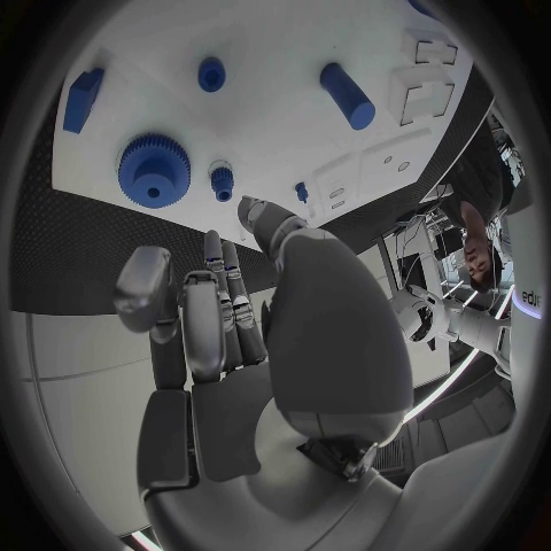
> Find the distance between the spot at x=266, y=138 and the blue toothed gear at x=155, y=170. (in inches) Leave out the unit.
3.7
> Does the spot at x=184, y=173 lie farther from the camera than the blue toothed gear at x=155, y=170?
Yep.
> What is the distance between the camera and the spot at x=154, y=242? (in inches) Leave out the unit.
7.9
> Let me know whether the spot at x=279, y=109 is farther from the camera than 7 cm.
Yep.
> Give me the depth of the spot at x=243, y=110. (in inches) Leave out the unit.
3.5
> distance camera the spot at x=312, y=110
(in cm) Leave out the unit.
9.9
